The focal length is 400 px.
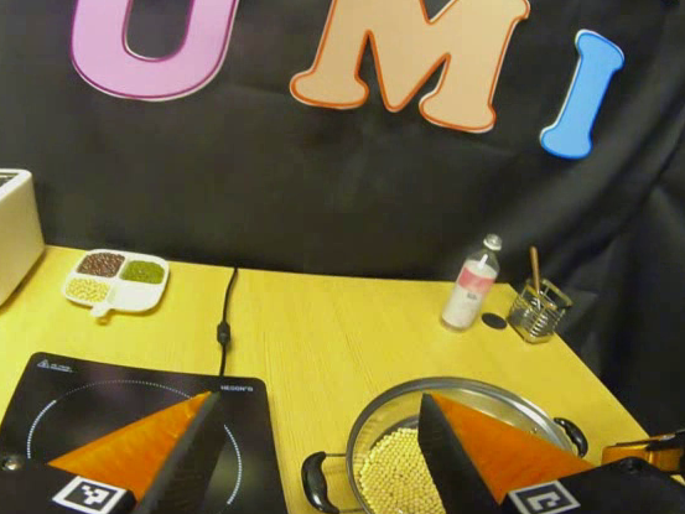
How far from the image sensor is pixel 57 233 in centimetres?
56.3

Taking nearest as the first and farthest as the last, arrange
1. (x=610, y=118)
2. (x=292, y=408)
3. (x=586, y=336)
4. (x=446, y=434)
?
(x=446, y=434), (x=292, y=408), (x=610, y=118), (x=586, y=336)

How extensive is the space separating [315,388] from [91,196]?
1.579 ft

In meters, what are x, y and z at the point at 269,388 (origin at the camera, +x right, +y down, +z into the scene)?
(-0.086, 0.181, 0.448)

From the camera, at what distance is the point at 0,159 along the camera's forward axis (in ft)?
1.503

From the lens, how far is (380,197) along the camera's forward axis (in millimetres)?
647

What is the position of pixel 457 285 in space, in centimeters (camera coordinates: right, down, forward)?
(18.7, 5.4, 62.5)

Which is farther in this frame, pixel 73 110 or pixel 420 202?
pixel 420 202

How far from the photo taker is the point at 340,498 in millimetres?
321

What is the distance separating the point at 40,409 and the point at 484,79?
2.488ft

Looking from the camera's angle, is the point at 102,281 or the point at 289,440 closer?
the point at 289,440

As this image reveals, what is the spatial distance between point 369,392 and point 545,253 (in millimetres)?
543

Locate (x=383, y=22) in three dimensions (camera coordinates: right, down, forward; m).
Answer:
(0.062, -0.371, 0.465)

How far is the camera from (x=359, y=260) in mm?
718

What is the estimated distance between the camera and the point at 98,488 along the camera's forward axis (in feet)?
0.219

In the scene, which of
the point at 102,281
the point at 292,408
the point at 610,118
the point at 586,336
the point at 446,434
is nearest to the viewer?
the point at 446,434

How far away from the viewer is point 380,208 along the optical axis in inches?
26.00

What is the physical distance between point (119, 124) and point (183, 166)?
12.7 cm

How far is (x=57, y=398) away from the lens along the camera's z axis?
292 mm

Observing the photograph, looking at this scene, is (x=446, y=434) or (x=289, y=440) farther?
(x=289, y=440)

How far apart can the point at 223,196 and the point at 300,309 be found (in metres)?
0.234

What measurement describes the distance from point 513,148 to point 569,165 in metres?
0.155

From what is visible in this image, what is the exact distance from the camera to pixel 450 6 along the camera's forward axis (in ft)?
1.511
